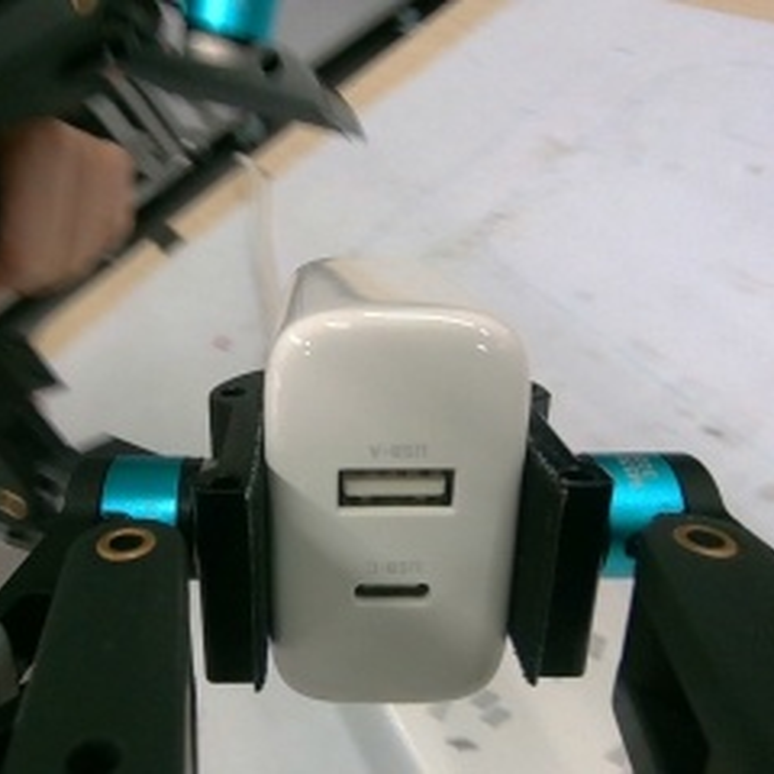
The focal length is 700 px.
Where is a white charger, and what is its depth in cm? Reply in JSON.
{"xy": [398, 398], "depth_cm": 8.1}
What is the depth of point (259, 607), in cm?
8.4
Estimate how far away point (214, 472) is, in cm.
8.0
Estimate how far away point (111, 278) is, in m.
0.570
